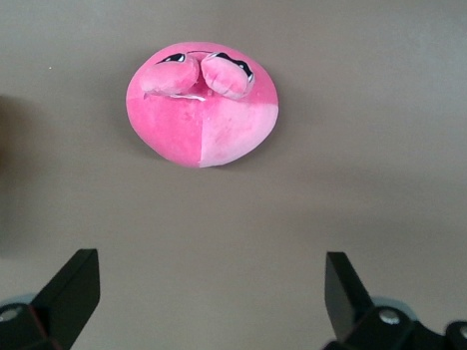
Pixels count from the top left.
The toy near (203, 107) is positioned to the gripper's left.
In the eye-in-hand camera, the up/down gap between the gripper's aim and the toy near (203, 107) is 4.5 cm up.
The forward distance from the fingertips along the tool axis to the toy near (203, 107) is 26.0 cm.
